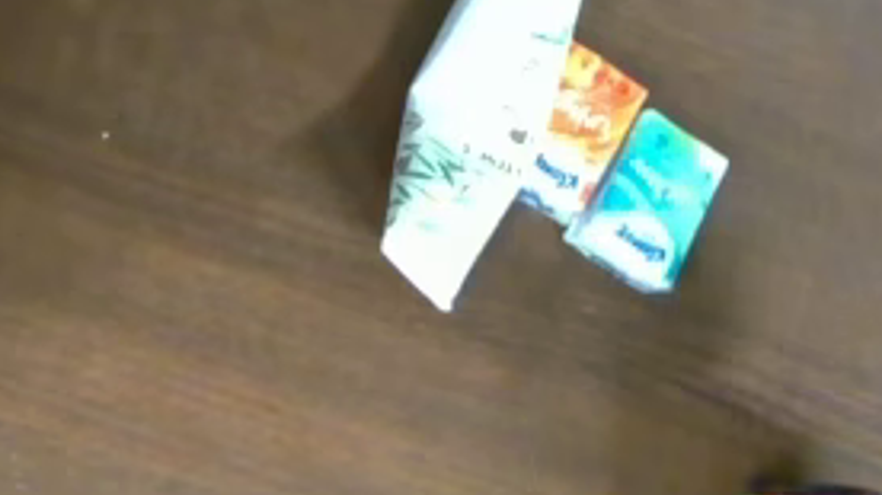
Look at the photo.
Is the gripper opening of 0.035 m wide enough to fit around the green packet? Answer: Nope.
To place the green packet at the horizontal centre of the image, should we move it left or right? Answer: Left.
